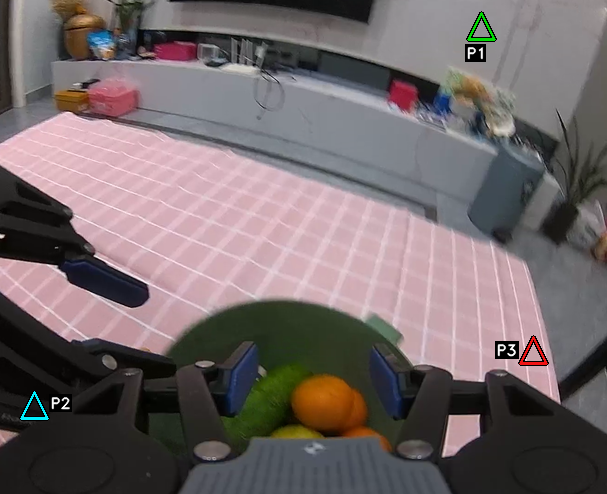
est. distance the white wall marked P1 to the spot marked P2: 1.91 metres
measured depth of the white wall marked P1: 1.28 metres
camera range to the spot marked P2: 0.07 metres
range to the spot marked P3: 0.37 metres
